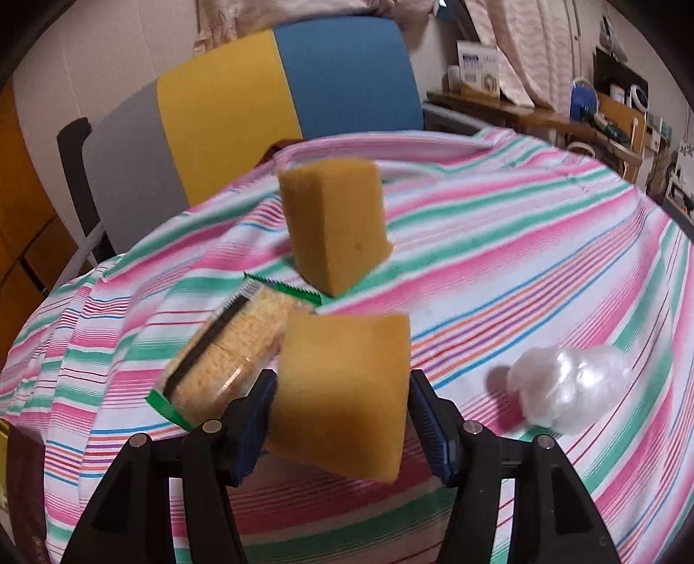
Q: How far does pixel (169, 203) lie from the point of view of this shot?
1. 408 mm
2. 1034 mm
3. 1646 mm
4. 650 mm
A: 4
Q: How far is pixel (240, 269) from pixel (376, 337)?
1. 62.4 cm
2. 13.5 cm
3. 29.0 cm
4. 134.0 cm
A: 2
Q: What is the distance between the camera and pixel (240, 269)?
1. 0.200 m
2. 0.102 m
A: 1
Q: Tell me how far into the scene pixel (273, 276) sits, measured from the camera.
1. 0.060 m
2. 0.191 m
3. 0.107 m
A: 2
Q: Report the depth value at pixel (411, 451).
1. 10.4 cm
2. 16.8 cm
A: 1
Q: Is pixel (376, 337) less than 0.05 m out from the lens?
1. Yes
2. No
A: 2
